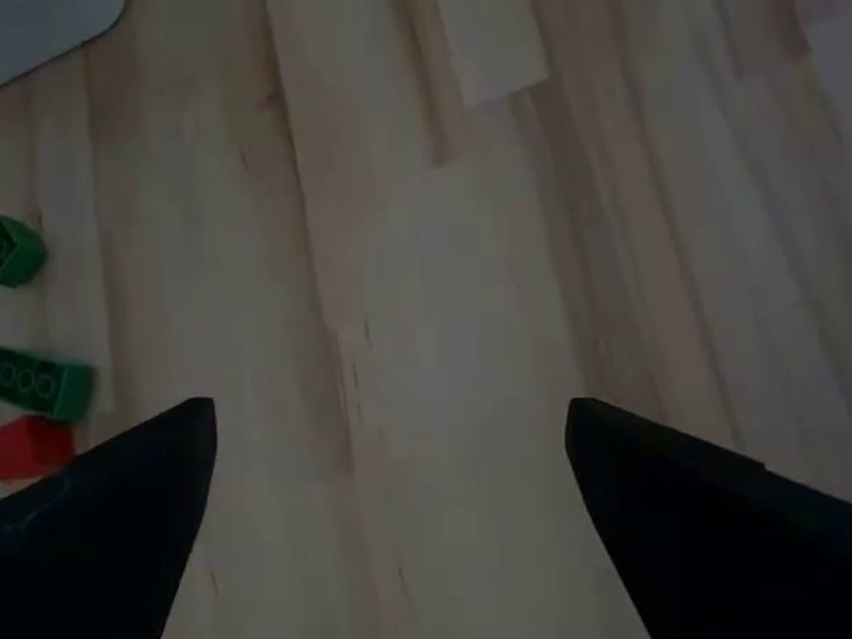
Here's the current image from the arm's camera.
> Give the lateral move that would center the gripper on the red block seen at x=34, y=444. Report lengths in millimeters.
left: 183 millimeters
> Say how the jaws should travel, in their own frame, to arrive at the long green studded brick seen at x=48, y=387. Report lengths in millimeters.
left: 180 millimeters, down: 96 millimeters, forward: 200 millimeters
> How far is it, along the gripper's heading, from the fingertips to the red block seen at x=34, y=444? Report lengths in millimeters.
179 millimeters
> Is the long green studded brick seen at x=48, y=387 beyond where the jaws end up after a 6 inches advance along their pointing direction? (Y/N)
Y
